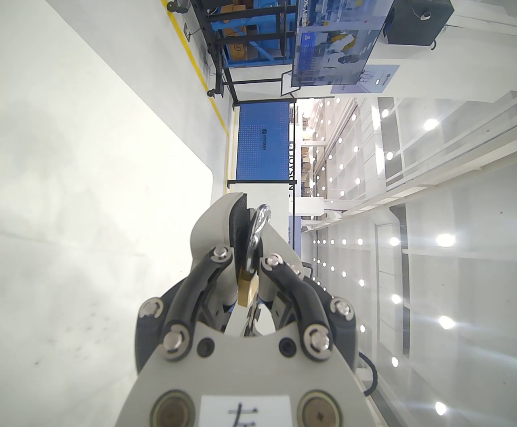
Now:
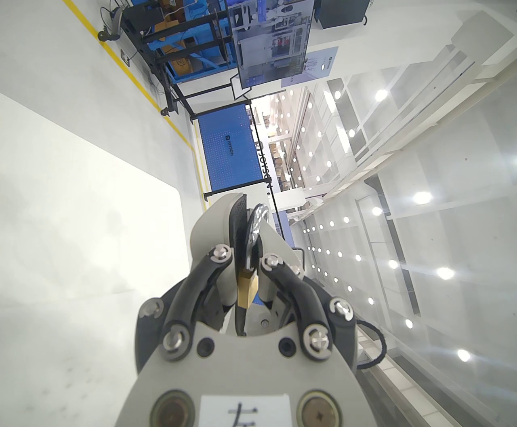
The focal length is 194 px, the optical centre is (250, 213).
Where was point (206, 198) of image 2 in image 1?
[228, 185]
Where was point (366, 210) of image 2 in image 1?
[383, 237]
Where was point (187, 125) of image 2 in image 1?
[228, 110]
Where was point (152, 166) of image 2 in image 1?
[188, 143]
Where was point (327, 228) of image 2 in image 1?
[338, 245]
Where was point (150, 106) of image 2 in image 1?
[199, 84]
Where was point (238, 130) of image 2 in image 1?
[276, 126]
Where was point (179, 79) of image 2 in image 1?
[231, 64]
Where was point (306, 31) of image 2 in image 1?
[371, 43]
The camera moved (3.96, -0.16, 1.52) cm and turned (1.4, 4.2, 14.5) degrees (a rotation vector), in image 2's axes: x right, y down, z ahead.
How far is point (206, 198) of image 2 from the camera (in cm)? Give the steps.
Match in image 1: (228, 185)
Lens distortion: small
With the camera's turn undone = (228, 185) rotated by (-1.4, -4.2, -14.5) degrees = (208, 198)
Shift in x = 208 - 206 = 2 px, too small to triangulate
Depth ≈ 331.1 cm
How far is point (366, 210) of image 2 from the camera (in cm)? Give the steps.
Match in image 1: (383, 237)
Lens distortion: small
With the camera's turn undone = (383, 237) rotated by (-1.4, -4.2, -14.5) degrees = (366, 210)
Shift in x = 366 - 366 = 0 px, too small to triangulate
Depth ≈ 607.9 cm
